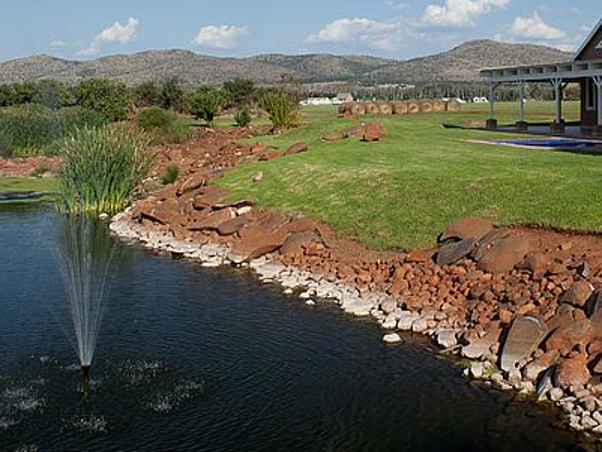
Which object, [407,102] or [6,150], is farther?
[407,102]

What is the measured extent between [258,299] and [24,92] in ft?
130

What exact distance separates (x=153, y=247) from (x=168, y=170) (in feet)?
27.1

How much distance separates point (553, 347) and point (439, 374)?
1383mm

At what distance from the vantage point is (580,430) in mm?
8264

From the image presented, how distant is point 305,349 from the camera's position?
11.4 m

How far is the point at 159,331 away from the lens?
1258 centimetres

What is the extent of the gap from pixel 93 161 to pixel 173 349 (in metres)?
13.1

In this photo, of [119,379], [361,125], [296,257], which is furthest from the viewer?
[361,125]

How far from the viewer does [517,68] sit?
35984 millimetres

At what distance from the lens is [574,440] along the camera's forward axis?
8080 millimetres

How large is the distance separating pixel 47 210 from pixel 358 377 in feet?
52.4

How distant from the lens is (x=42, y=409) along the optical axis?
9788 mm

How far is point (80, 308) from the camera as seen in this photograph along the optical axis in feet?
45.7

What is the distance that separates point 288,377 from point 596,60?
24.4 meters

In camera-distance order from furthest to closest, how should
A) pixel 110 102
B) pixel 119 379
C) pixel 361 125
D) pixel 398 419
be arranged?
pixel 110 102
pixel 361 125
pixel 119 379
pixel 398 419

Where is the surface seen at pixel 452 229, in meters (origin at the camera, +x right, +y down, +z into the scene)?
(2.61, 0.05, 14.57)

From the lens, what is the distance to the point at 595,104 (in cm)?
3285

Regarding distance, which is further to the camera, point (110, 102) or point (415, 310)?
point (110, 102)

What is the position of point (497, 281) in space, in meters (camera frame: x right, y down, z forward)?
(2.87, 0.82, 12.33)

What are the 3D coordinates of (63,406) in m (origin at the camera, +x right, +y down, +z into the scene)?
(-2.49, 1.90, 9.85)

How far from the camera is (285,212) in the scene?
1875 cm

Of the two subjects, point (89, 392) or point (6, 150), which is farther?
point (6, 150)
